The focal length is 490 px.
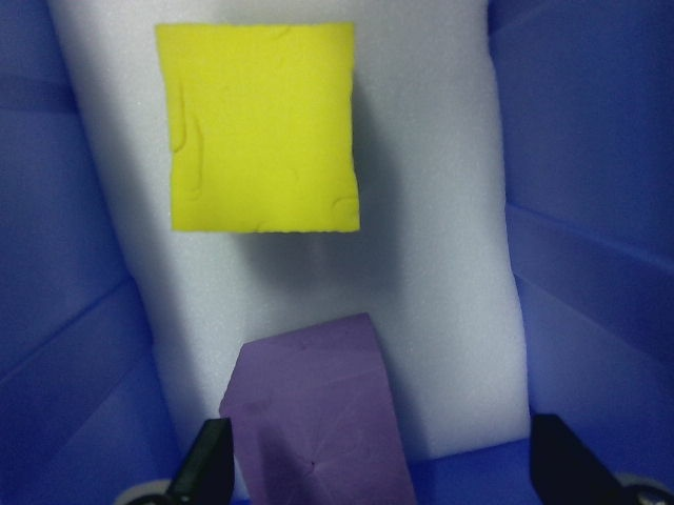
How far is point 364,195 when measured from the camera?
21.2cm

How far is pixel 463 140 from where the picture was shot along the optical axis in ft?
0.68

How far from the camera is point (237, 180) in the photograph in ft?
0.49

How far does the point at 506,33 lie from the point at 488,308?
11.7cm

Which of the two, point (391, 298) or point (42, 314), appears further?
point (391, 298)

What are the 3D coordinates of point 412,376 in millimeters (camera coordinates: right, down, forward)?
(34, 58, 231)

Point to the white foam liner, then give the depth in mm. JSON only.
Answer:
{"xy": [442, 264], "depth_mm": 220}

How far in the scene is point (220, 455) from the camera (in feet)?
0.42

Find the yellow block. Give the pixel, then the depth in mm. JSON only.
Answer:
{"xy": [264, 126], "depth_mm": 145}

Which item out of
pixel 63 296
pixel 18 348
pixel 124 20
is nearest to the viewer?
pixel 18 348

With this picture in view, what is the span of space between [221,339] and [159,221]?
2.33 inches

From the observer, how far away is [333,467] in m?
0.17

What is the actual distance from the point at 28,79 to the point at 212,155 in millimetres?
82

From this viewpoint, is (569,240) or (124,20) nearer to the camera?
(569,240)

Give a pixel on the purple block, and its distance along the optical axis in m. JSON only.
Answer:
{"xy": [317, 416], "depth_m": 0.168}

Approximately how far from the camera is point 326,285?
22.0 cm

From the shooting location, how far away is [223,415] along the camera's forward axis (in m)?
0.17

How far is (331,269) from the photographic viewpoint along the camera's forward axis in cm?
21.8

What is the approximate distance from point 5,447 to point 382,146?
0.16m

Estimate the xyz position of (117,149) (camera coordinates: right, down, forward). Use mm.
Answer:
(-93, -43, 202)
